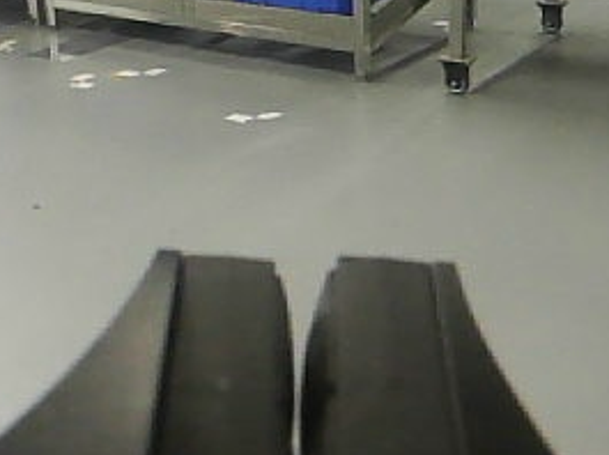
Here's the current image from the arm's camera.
The spot at (474, 76) has a depth from the camera of 3.0 m.
The camera sees the spot at (320, 104) at a depth of 2.9 m.
By my estimate, the spot at (495, 173) is 2.4 m from the camera.
